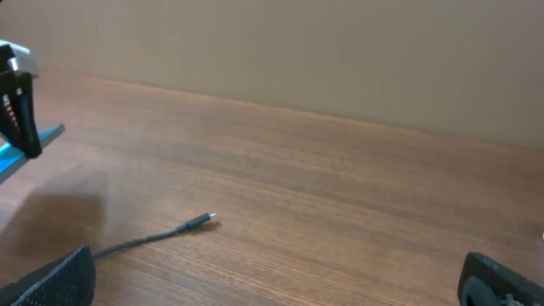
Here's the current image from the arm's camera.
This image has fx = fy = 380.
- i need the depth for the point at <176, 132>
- 56.6 centimetres
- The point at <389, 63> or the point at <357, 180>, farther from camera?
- The point at <389, 63>
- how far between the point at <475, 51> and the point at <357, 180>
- 25.2 centimetres
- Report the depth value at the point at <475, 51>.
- 51.0 centimetres
